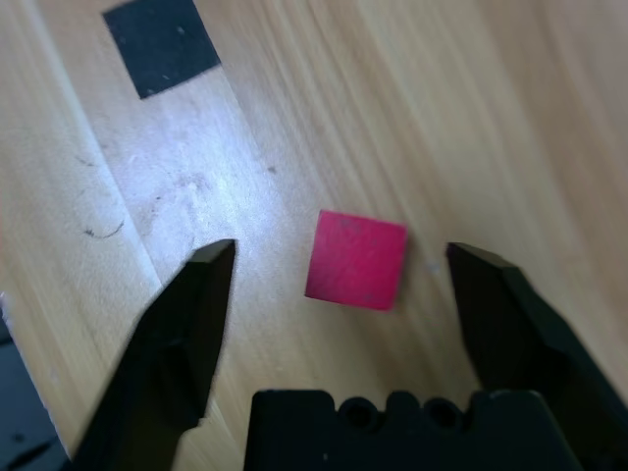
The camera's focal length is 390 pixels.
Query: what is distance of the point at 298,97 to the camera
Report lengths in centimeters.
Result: 20.8 cm.
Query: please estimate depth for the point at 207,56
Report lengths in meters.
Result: 0.211 m.
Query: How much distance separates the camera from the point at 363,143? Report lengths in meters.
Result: 0.205 m.
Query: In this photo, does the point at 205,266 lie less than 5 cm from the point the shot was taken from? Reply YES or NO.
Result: NO.
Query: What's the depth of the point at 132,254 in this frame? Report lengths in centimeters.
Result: 21.2 cm.
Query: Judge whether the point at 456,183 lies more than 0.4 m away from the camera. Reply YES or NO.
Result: NO.
